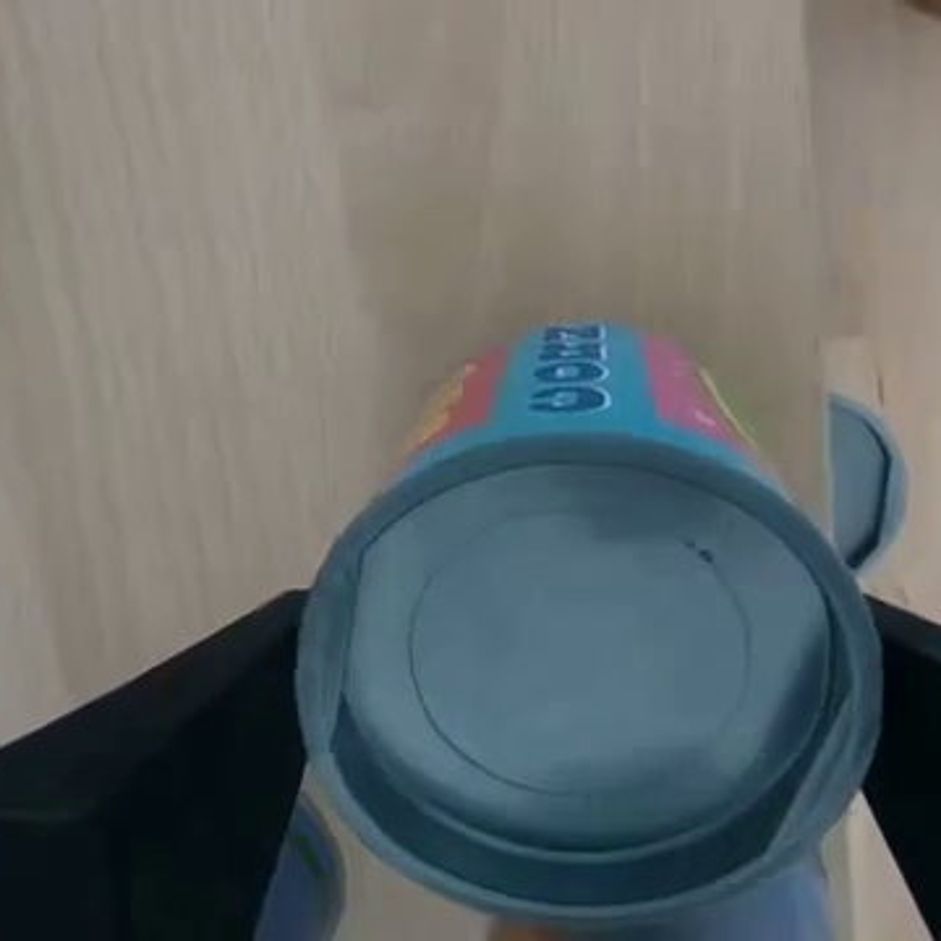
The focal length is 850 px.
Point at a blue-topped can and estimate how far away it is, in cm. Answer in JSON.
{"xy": [581, 652], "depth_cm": 9.3}
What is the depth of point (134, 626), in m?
0.177
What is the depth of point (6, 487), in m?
0.174
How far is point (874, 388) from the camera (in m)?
0.285
